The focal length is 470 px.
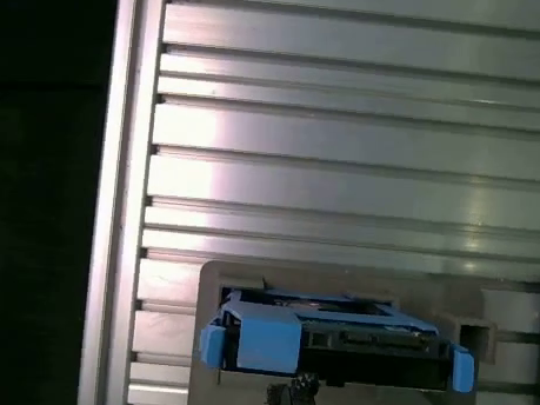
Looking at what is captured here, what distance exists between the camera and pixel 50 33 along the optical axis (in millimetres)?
1189

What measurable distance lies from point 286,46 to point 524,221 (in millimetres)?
231

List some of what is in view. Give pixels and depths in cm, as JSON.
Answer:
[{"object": "disk", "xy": [333, 340], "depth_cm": 20.1}]

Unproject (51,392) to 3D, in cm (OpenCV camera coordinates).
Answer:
(-54.5, 47.3, 112.2)

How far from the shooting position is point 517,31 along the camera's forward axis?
0.374 metres

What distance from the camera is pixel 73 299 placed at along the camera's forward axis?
3.735 ft

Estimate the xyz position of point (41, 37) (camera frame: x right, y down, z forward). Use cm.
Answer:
(-58.3, -42.1, 118.7)

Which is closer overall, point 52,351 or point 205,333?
point 205,333

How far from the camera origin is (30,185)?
3.780ft

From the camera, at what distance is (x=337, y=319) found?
226 mm

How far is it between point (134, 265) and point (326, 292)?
0.146 m

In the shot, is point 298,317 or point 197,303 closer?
point 298,317

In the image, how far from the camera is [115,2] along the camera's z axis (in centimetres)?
120.2

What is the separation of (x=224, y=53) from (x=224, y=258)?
0.159m

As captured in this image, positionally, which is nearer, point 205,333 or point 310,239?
point 205,333

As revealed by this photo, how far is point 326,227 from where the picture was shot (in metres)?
0.358

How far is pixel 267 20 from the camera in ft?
1.203

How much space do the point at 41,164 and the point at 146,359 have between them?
96.2 centimetres
